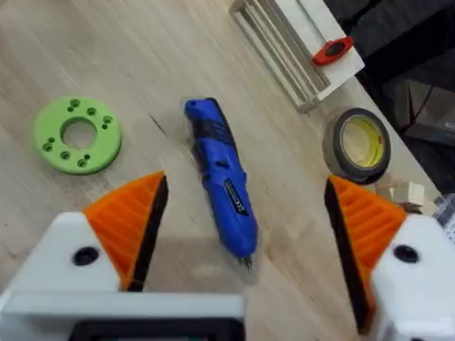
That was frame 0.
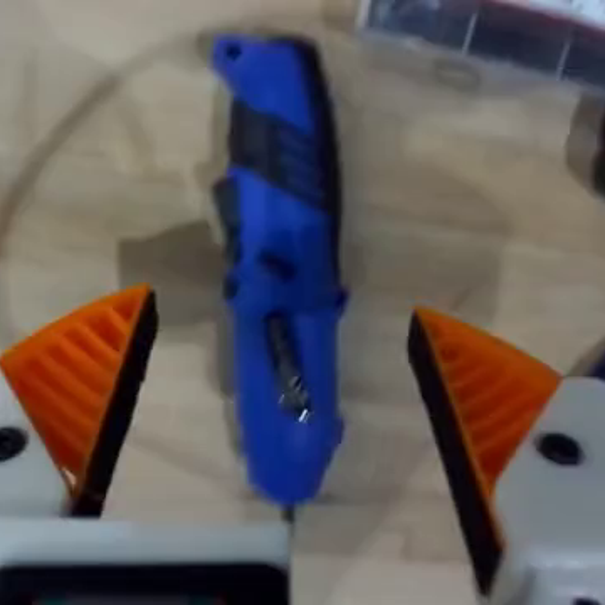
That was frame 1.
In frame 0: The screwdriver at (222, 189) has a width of five centimetres.
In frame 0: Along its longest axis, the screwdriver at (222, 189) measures twenty-two centimetres.
